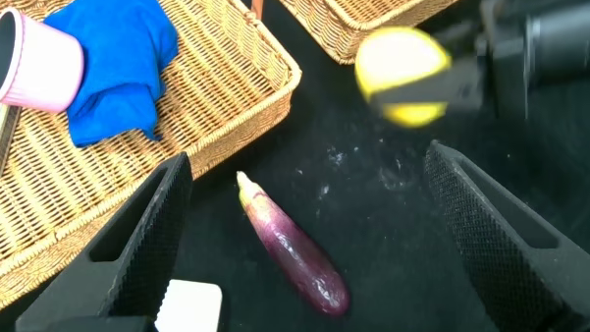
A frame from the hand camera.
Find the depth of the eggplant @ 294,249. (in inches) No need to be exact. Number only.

12

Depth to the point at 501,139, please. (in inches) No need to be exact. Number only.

17

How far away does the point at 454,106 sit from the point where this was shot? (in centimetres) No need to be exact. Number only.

21

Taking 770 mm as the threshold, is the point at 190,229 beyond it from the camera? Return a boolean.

false

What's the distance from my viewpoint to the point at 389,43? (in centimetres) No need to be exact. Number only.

24

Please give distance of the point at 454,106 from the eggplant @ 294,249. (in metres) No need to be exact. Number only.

0.18

